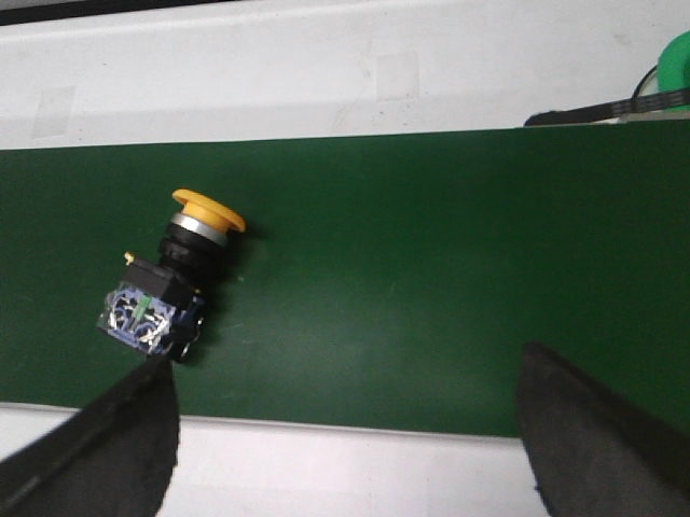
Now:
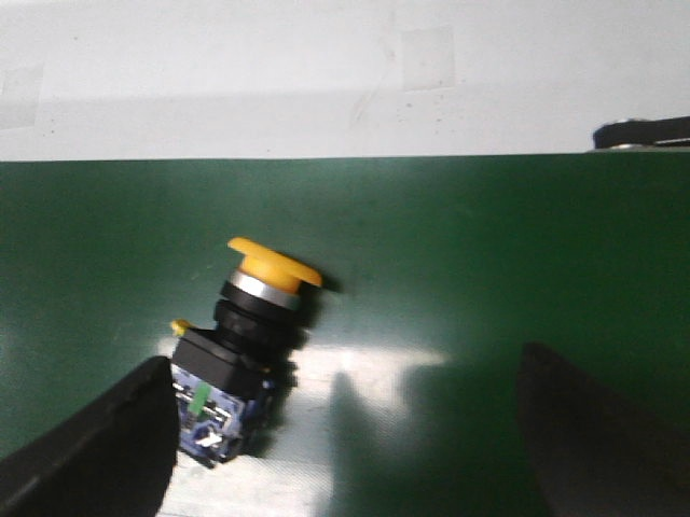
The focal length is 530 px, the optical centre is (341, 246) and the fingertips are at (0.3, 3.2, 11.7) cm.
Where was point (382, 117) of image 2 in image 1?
[359, 123]
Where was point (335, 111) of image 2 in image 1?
[320, 118]
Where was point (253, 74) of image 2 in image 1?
[252, 91]
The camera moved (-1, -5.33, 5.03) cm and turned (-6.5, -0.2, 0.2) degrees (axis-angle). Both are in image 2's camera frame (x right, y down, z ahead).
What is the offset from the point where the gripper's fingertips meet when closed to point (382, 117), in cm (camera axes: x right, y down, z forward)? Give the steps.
In image 1: (359, 123)
Lens distortion: small
Corrected for the turn = (359, 123) rotated by (6.5, 0.2, -0.2) degrees = (361, 58)
Shift in y = 58 - 117 = -59 px
Pixels from centre = 58 - 246 = -188 px
Depth = (focal length * move down - pixels from centre * move ahead) / shift = (530 * (-5.33) - (-188) * 5.03) / (-59) = (-2824.9 - (-945.64)) / (-59) = -1879.26 / (-59) = 31.9 cm
Right of the camera = (x - centre x) * depth / focal length = (382 - 341) * 31.9 / 530 = 2.5 cm
Down from the camera = (y - centre y) * depth / focal length = (117 - 246) * 31.9 / 530 = -7.8 cm
Offset = (right, down, depth) - fingertips = (2.5, -7.8, 31.9) - (0.3, 3.2, 11.7) = (2.2, -11.0, 20.2) cm
Between the fingers? no
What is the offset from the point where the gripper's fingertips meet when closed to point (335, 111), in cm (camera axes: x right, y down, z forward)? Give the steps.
In image 1: (320, 118)
Lens distortion: small
Corrected for the turn = (320, 118) rotated by (6.5, 0.2, -0.2) degrees = (321, 52)
Shift in y = 52 - 111 = -59 px
Pixels from centre = 52 - 246 = -194 px
Depth = (focal length * move down - pixels from centre * move ahead) / shift = (530 * (-5.33) - (-194) * 5.03) / (-59) = (-2824.9 - (-975.82)) / (-59) = -1849.08 / (-59) = 31.3 cm
Right of the camera = (x - centre x) * depth / focal length = (335 - 341) * 31.3 / 530 = -0.4 cm
Down from the camera = (y - centre y) * depth / focal length = (111 - 246) * 31.3 / 530 = -8.0 cm
Offset = (right, down, depth) - fingertips = (-0.4, -8.0, 31.3) - (0.3, 3.2, 11.7) = (-0.7, -11.2, 19.6) cm
Between the fingers? no
